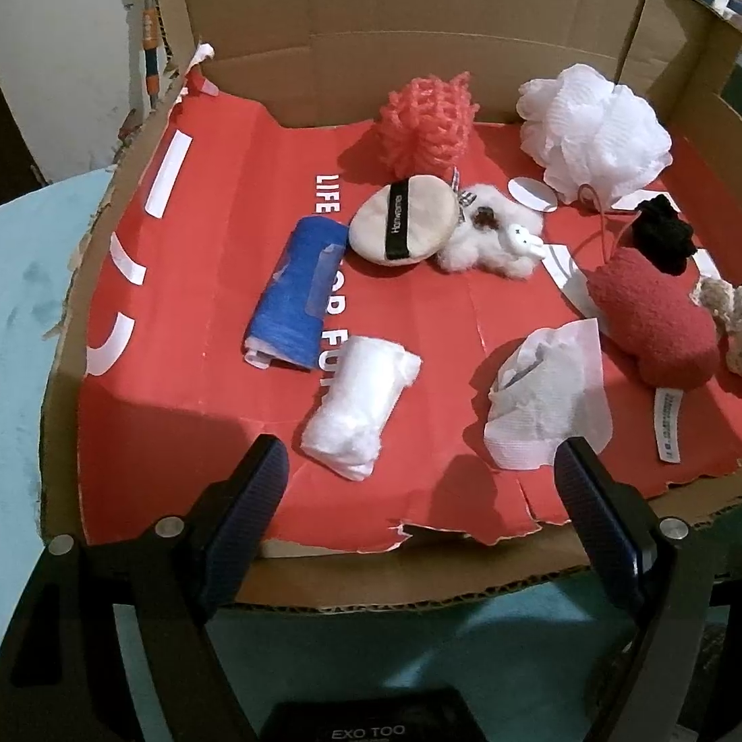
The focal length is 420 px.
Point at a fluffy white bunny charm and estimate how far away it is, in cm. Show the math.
Location: (493, 239)
Opposite edges: (458, 223), (542, 256)
Apparent size = √((542 − 458)² + (256 − 223)²) = 90 px
Physical size ≈ 4.2 cm
Distance = focal length × physical size / apparent size = 420 × 4.2 / 90 = 19.6 cm
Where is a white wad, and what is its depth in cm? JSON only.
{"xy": [357, 405], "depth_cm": 13.6}
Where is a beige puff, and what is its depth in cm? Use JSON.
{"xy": [405, 224], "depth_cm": 18.0}
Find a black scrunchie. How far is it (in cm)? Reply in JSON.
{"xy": [666, 233], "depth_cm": 19.3}
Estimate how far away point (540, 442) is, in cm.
14.3
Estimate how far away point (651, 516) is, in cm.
7.1
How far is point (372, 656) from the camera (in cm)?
11.3
